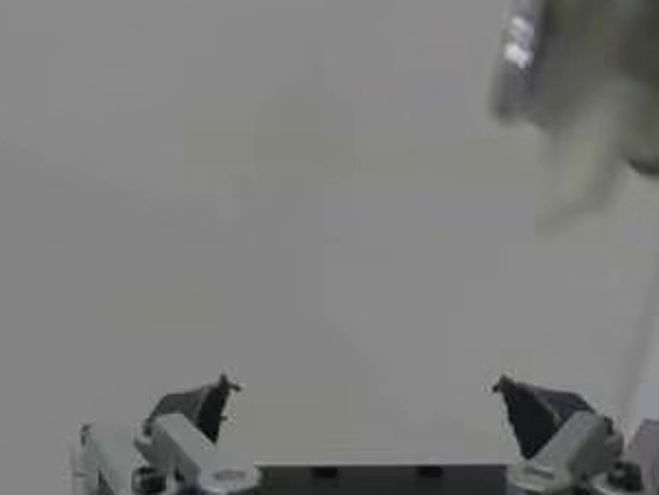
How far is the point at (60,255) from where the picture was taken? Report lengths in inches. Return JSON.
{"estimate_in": 21.5}

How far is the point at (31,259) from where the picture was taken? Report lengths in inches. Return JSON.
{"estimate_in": 21.3}

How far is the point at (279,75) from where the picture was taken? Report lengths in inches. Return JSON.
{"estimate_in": 23.0}

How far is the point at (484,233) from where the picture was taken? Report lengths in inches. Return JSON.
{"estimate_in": 23.7}

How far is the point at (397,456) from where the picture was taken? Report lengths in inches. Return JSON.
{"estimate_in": 23.0}

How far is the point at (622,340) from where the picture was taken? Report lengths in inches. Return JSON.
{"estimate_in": 24.9}

